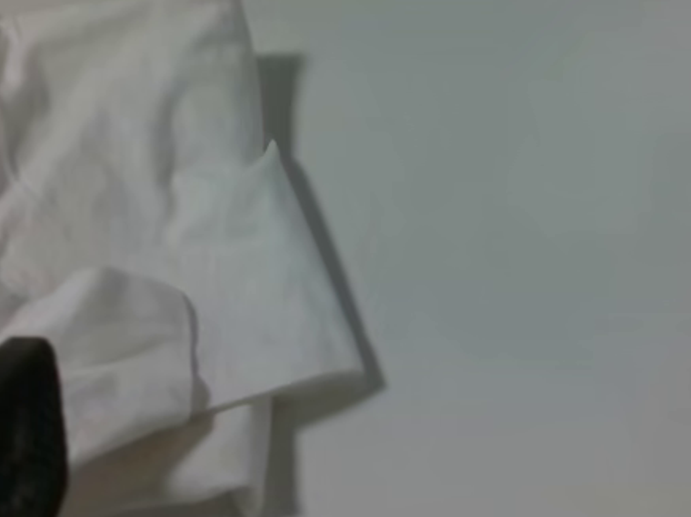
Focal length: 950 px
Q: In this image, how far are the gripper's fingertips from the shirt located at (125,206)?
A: 36.1cm
